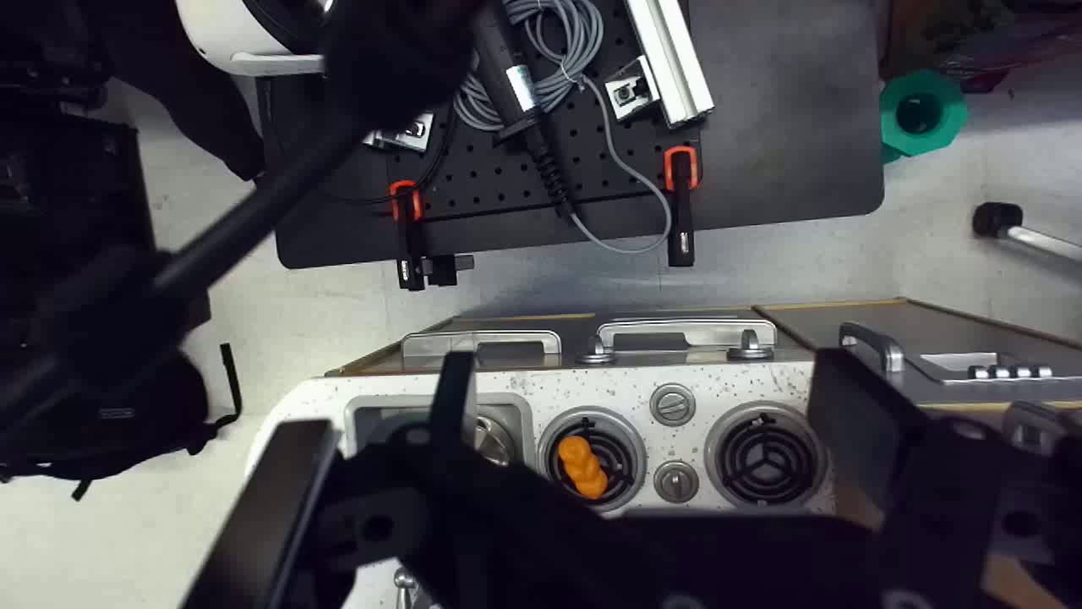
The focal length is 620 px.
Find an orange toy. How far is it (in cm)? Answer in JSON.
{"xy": [576, 455], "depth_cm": 72.4}
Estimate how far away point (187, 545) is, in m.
1.634
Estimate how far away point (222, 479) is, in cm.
158.4
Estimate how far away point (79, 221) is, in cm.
132.5
